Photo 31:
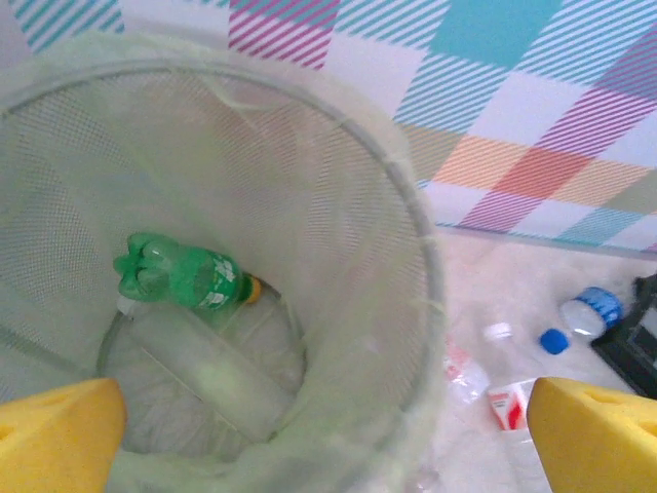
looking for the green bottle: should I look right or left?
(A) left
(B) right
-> A
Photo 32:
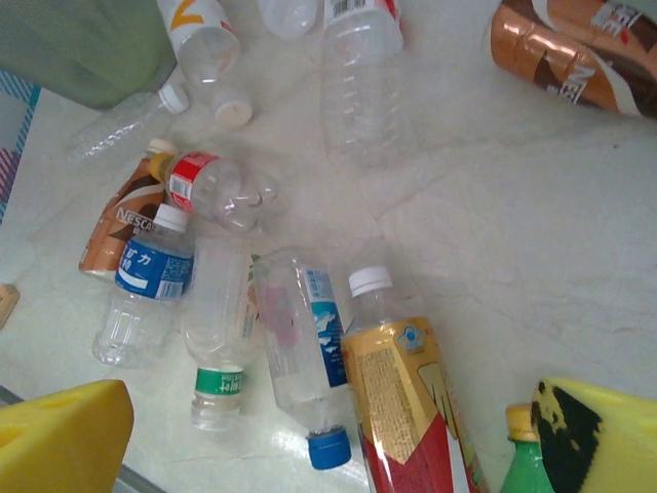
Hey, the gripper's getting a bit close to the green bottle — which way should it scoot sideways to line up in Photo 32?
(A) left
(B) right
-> B
